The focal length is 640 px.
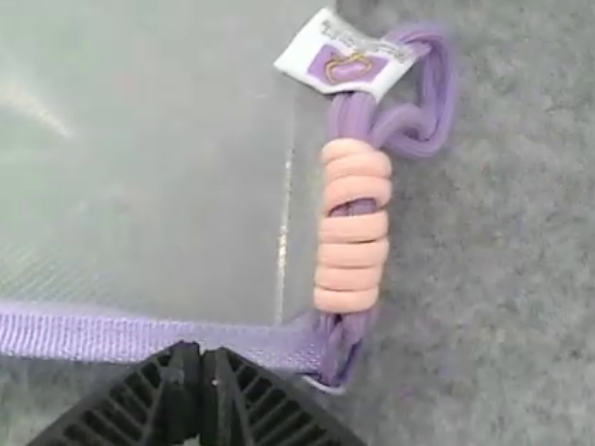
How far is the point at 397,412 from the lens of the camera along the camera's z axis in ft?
0.634

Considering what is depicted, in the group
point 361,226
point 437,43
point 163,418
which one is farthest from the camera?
point 437,43

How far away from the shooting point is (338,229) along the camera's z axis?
0.167 meters

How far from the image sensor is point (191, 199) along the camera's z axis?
0.186 m

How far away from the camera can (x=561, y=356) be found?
0.731ft

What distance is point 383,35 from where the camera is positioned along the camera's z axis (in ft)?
0.761

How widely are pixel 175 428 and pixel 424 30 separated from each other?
0.524 ft

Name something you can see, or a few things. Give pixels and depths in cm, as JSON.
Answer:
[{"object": "pink coil", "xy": [354, 218], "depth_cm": 16.7}]

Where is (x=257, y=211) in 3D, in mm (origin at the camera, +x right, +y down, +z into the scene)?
(-12, -4, 194)

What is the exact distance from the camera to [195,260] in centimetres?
18.2

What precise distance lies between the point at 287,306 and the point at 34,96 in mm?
94

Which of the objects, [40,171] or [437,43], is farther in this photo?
[437,43]

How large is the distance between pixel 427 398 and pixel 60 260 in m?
0.117

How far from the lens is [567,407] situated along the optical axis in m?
0.218

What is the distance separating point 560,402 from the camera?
8.55 inches

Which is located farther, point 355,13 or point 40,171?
point 355,13

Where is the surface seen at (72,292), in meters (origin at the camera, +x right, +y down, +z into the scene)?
(-0.060, 0.019, 0.166)

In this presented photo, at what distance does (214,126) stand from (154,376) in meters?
0.097
